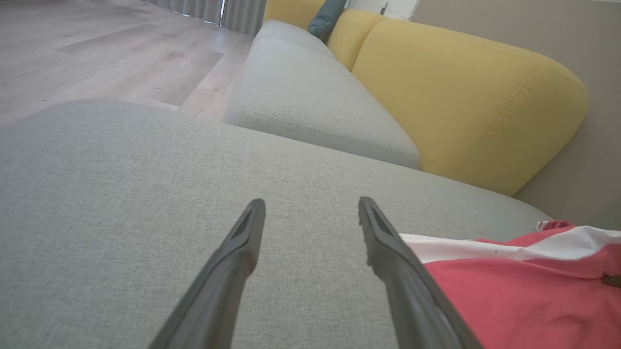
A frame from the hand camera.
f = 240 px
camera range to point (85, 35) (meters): 1.424
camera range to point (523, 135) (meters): 0.581
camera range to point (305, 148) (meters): 0.407
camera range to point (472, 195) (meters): 0.465
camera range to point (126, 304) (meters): 0.149
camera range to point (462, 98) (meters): 0.650
